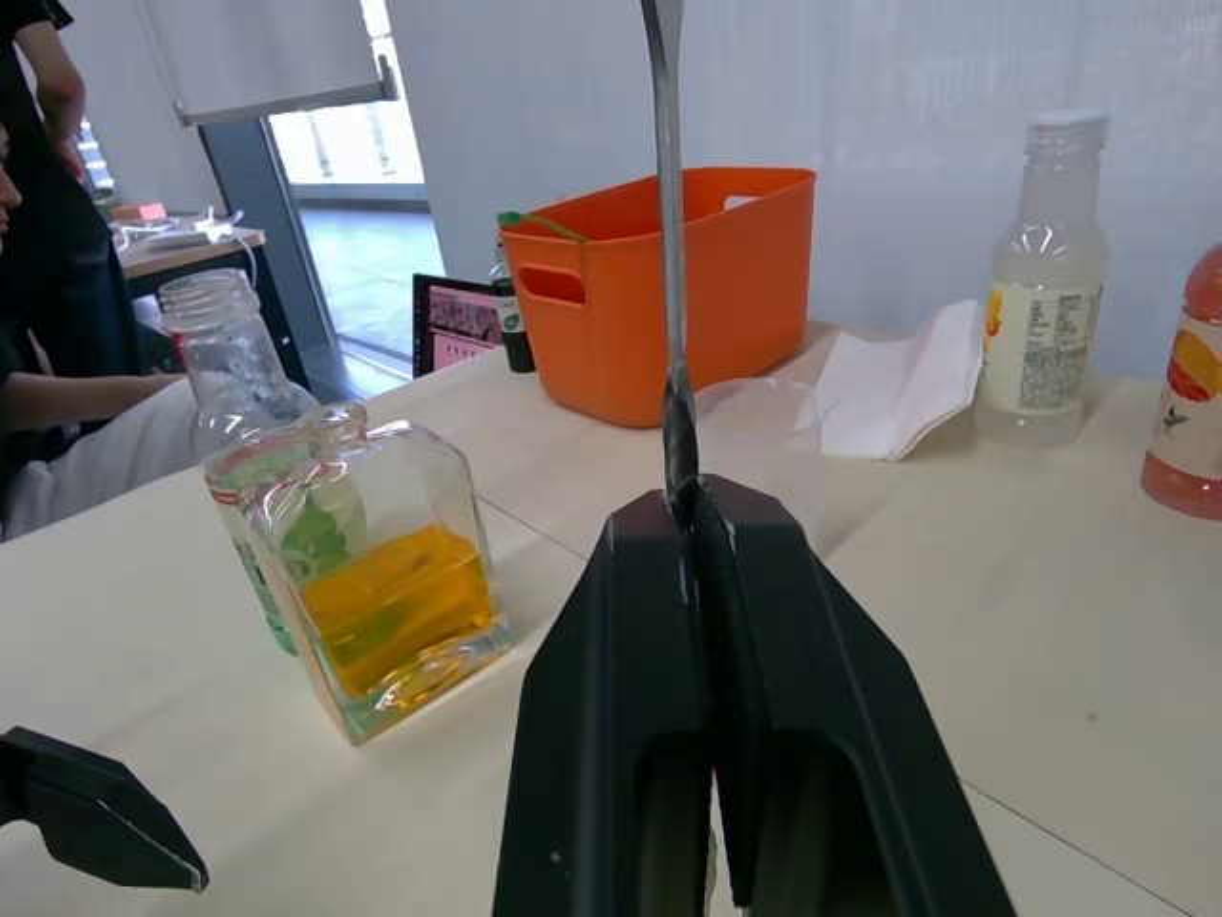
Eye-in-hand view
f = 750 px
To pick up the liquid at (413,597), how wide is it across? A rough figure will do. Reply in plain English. Around 8 centimetres across.
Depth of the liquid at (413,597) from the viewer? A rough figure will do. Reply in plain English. Its depth is about 33 centimetres.
